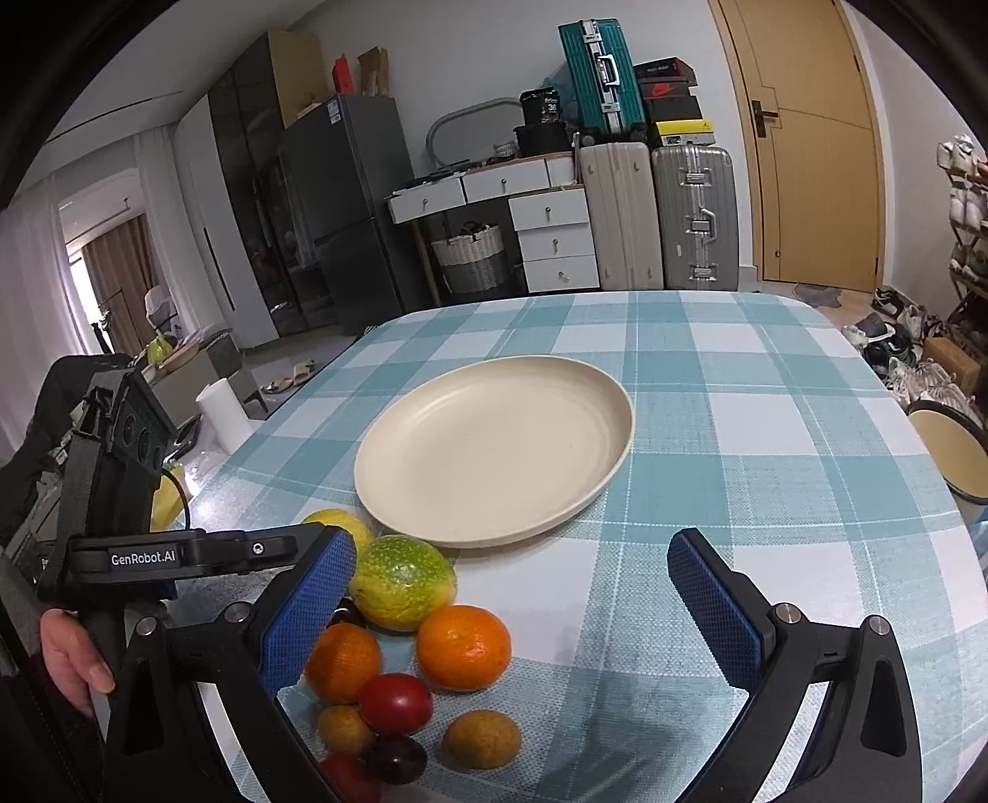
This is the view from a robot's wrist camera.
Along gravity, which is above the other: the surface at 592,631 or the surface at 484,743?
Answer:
The surface at 484,743
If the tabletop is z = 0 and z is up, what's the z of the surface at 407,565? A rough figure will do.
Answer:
4 cm
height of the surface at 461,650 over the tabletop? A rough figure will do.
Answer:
3 cm
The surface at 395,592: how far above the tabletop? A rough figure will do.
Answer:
4 cm
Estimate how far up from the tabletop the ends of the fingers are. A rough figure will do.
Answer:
7 cm
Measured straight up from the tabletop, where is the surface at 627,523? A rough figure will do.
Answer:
0 cm
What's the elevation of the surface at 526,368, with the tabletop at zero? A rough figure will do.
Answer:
2 cm
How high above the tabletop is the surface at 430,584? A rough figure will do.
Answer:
3 cm
